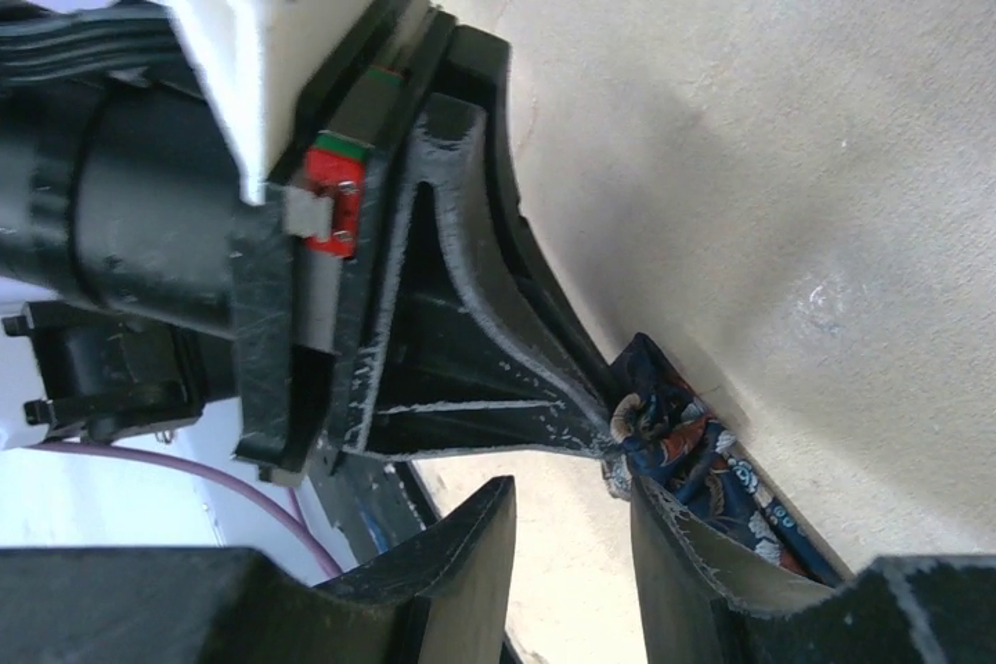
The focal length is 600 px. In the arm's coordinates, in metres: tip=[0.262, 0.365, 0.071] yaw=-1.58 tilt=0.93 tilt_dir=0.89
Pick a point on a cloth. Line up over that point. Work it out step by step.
Cloth: at (678, 446)
Going straight down, the gripper lands at: (680, 439)
Error right in the image ≈ 0.002 m
Error up in the image ≈ -0.001 m
Image right, in the arm's axes = (cos(yaw), sin(yaw)) = (cos(-1.58), sin(-1.58)) = (-0.009, -1.000)
Image up, in the arm's axes = (-sin(yaw), cos(yaw)) = (1.000, -0.009)
Move = error right × image right + error up × image up = 0.002 × (-0.009, -1.000) + (-0.001) × (1.000, -0.009) = (-0.001, -0.002) m
Goal = tip + move = (0.262, 0.365) + (-0.001, -0.002) = (0.261, 0.363) m
Distance to move = √((-0.001)² + (-0.002)²) = 0.002 m
Lined up to begin with (within 0.02 m)? 0.002 < 0.02, so yes
